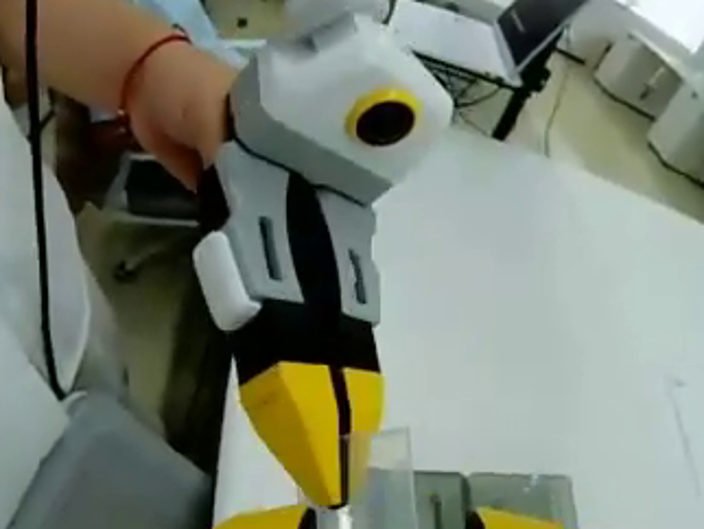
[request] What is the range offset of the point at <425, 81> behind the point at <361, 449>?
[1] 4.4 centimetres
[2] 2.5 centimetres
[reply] [2]
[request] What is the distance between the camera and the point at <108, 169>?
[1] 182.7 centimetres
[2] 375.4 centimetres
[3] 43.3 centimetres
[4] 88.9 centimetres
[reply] [4]
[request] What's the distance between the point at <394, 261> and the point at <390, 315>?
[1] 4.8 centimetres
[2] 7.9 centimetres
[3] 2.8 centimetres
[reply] [2]
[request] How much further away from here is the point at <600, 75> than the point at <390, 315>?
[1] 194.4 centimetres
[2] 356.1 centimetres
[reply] [2]
